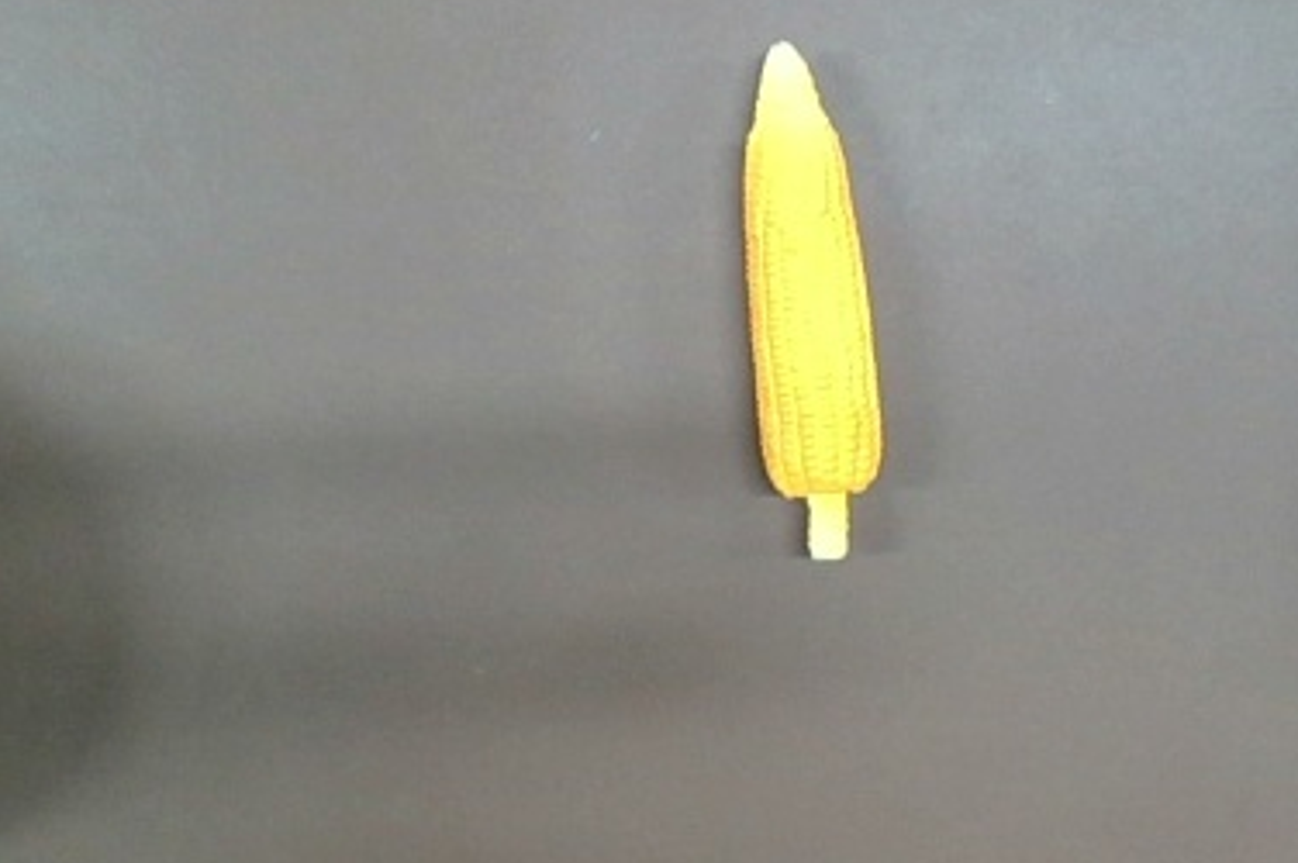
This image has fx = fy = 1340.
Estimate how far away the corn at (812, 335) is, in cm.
54.6
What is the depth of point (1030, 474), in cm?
58.6
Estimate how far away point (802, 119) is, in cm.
52.9
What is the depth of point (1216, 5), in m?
0.546
